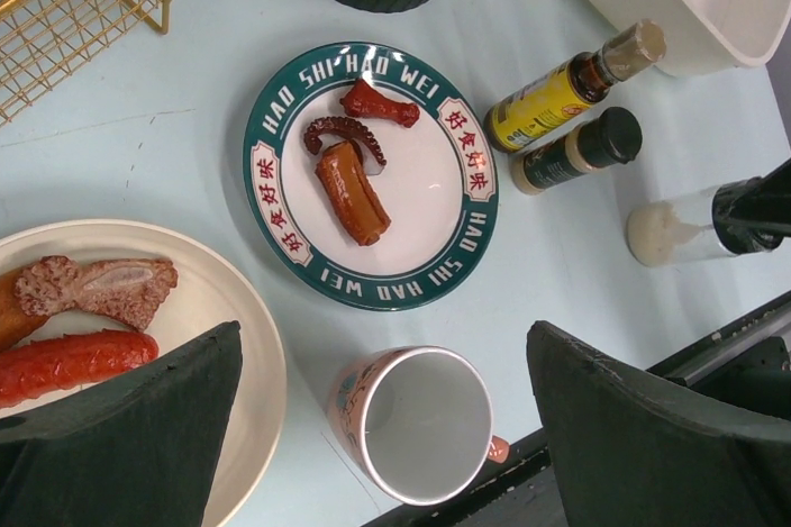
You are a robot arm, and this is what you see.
- For the longest reach from an image edge to the black-lidded jar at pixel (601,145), should the arm enter from the right or left edge?
- left
- Sideways bump of the black-lidded jar with the gripper: leading edge is left or right, camera view?
- right
